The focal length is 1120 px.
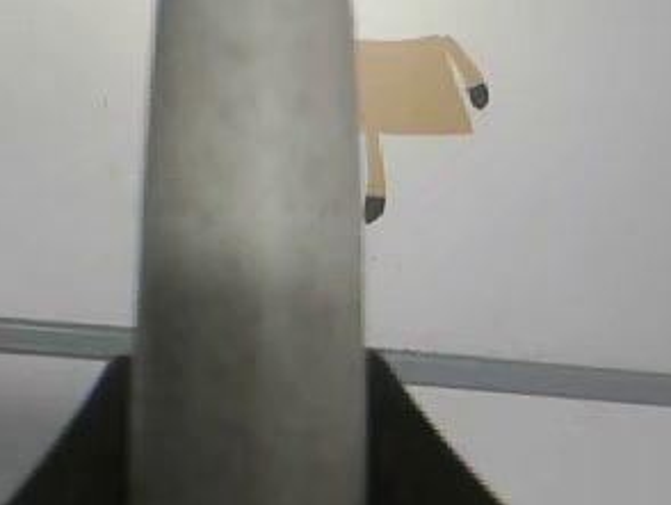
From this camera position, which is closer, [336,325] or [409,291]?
[336,325]

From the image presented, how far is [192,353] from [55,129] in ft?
0.654

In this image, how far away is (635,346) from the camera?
29.7 centimetres

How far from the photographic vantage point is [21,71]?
0.880ft

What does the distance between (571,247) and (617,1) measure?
0.211ft

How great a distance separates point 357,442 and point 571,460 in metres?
0.221

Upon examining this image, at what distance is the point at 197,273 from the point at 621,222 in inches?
8.95

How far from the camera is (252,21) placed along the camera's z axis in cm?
8.5

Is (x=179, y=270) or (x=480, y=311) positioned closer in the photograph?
(x=179, y=270)

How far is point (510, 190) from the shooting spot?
29.0cm

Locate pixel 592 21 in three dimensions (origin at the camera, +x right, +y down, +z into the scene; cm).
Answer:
(6.5, -5.9, 29.0)

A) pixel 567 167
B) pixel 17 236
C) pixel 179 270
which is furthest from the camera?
pixel 567 167

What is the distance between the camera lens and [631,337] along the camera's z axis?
297 mm

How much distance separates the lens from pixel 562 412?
11.86 inches

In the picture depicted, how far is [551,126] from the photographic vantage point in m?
0.290

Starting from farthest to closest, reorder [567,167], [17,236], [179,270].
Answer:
[567,167], [17,236], [179,270]

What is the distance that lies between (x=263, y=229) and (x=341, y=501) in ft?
0.071

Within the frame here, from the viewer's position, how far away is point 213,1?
8.6cm

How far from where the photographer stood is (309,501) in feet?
0.274

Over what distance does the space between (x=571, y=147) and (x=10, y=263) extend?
0.475 feet

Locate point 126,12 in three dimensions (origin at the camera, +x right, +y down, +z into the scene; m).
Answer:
(-0.051, -0.059, 0.271)

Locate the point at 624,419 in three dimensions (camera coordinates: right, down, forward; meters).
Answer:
(0.076, 0.044, 0.304)

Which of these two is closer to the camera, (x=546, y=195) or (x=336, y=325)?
(x=336, y=325)
